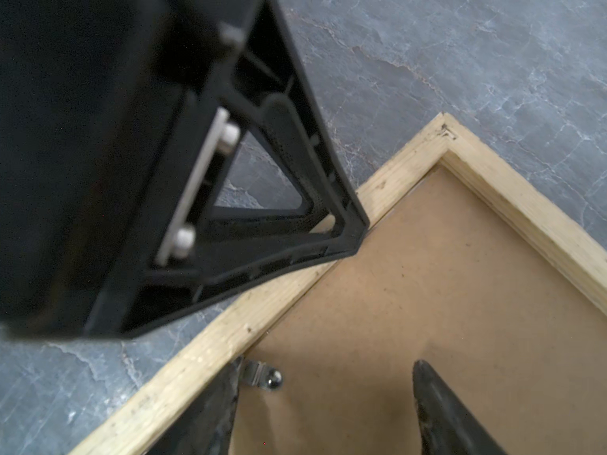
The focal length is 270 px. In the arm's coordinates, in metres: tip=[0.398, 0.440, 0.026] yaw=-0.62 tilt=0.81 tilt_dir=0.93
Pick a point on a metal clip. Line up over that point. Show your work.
Metal clip: pixel (261, 376)
Spot straight below the gripper: (321, 374)
Offset right in the image ~ -0.024 m
Offset up in the image ~ 0.000 m
Image right, in the arm's axes = (cos(yaw), sin(yaw)) = (cos(-0.62), sin(-0.62)) = (0.814, -0.581)
Image up, in the arm's axes = (-sin(yaw), cos(yaw)) = (0.581, 0.814)
Move = offset right * image right + offset up * image up = -0.024 * (0.814, -0.581) + 0.000 * (0.581, 0.814) = (-0.020, 0.014) m
New position = tip + move = (0.398, 0.440) + (-0.020, 0.014) = (0.378, 0.454) m
Distance to move = sqrt((-0.020)**2 + 0.014**2) = 0.024 m
Lined up already (within 0.02 m)? 0.024 >= 0.02, so no
